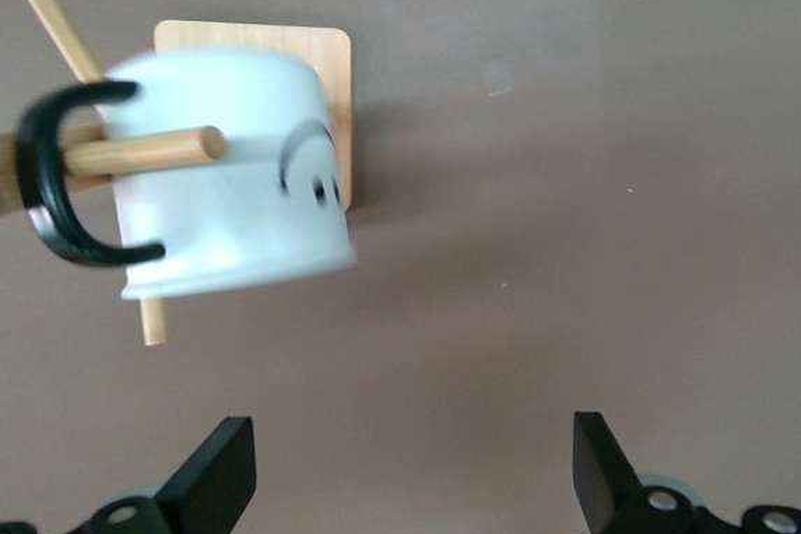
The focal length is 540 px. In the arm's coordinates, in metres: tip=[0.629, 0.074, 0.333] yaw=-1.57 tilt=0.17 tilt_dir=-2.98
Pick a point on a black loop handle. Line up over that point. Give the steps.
Black loop handle: pixel (38, 154)
Where the gripper would land: (429, 198)
Gap right in the image ≈ -0.108 m
Gap up in the image ≈ 0.083 m
Image right, in the arm's axes = (cos(yaw), sin(yaw)) = (cos(-1.57), sin(-1.57)) = (0.001, -1.000)
Image up, in the arm's axes = (-sin(yaw), cos(yaw)) = (1.000, 0.001)
Move = gap right × image right + gap up × image up = -0.108 × (0.001, -1.000) + 0.083 × (1.000, 0.001) = (0.083, 0.108) m
New position = tip + move = (0.629, 0.074) + (0.083, 0.108) = (0.712, 0.182) m
Length of the move = √(0.083² + 0.108²) = 0.136 m
Lined up before the move (within 0.02 m)? 0.136 ≥ 0.02, so no
